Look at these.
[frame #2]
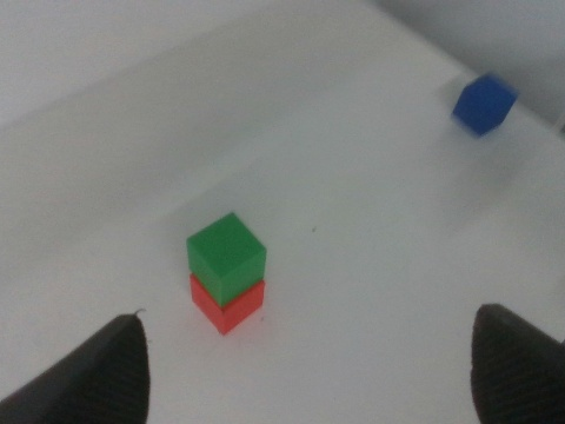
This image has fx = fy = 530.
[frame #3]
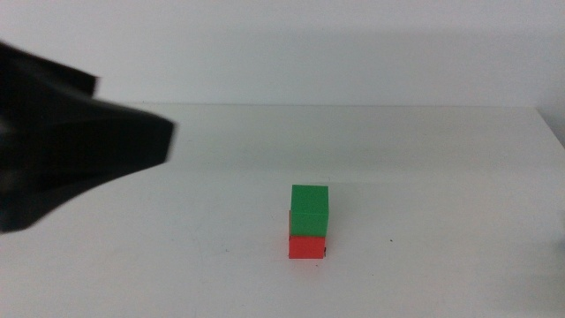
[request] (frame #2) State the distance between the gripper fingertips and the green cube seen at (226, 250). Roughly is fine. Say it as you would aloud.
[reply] Thirty-two centimetres
